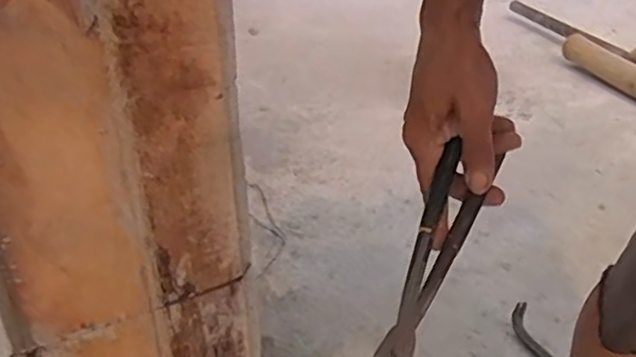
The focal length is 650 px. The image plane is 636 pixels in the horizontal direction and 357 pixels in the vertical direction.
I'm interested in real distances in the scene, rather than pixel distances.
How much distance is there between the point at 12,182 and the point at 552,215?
3.859 feet

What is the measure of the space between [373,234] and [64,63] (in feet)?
3.25

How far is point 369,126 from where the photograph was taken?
69.14 inches

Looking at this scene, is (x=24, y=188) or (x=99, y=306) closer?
(x=24, y=188)

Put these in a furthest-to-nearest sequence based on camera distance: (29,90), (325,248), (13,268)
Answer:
(325,248) → (13,268) → (29,90)

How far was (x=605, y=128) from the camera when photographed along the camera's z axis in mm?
1682

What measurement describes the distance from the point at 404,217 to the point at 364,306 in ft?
0.98

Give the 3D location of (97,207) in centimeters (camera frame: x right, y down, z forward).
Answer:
(-14.1, 1.9, 44.1)

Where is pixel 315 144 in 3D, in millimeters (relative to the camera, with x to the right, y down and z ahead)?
(-1, -88, 1693)

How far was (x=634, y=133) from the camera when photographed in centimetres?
162.9

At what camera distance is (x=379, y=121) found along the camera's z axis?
70.20 inches

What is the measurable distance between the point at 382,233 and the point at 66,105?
38.84 inches

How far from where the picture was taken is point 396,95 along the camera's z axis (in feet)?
6.23

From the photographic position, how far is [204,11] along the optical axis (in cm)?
37.3

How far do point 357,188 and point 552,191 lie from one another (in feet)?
1.46

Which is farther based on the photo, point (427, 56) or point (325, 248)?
point (325, 248)

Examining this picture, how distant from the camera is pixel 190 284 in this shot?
0.45 meters

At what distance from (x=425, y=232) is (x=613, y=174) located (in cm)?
120.4

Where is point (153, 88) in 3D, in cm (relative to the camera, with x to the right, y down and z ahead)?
(-9.1, -5.1, 38.1)

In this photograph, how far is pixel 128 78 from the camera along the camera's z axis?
374mm

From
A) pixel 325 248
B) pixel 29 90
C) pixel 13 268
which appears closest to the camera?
pixel 29 90

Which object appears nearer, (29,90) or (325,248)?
(29,90)

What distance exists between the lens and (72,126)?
1.347 ft
